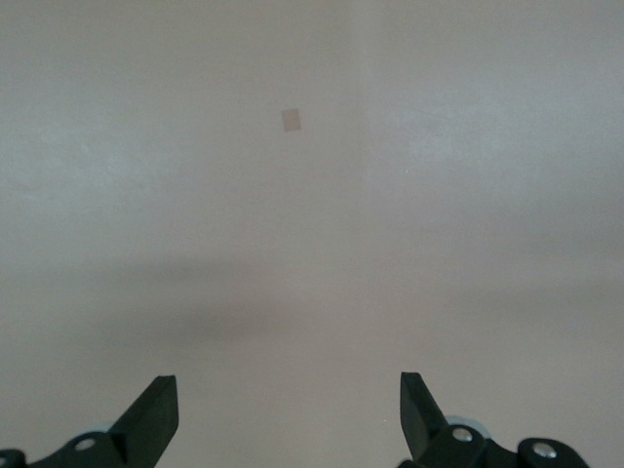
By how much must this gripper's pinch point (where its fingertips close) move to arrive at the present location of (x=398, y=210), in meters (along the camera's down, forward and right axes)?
(-0.102, 0.376, 0.129)

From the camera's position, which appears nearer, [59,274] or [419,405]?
[419,405]

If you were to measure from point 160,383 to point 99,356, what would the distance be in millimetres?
528

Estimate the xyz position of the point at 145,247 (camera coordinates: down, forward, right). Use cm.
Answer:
(1.3, 55.2, -24.8)

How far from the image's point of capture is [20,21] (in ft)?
1.681

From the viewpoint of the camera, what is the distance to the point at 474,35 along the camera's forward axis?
506mm

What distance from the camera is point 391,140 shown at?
527mm

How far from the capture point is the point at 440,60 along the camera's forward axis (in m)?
0.511

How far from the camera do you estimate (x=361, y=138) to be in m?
0.527

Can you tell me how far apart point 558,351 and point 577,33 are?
451 millimetres

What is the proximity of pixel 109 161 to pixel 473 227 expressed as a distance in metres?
0.530

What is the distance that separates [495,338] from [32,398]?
2.361 feet

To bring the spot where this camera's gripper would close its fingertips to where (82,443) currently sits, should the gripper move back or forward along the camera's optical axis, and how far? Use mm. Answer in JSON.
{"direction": "back", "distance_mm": 61}

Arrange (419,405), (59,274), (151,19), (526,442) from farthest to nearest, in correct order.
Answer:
(59,274) > (151,19) > (419,405) > (526,442)

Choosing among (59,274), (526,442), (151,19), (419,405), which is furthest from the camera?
(59,274)

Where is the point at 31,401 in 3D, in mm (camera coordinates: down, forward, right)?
(255, 586, -443)

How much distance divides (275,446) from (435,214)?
1.428 ft

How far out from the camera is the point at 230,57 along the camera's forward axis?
51.5 centimetres

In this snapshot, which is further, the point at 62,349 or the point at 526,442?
the point at 62,349

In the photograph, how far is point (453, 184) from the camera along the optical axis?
534mm

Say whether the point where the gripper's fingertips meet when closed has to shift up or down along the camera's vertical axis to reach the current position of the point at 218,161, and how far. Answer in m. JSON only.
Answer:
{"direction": "up", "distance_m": 0.171}

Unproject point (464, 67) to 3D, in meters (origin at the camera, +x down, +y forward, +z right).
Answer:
(-0.233, 0.512, 0.204)

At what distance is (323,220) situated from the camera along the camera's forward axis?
544 mm

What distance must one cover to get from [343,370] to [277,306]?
14.1cm

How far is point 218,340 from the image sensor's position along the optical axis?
1.872 ft

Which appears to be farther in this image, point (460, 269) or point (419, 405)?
point (460, 269)

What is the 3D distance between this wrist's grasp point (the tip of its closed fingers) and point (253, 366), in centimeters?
44.0
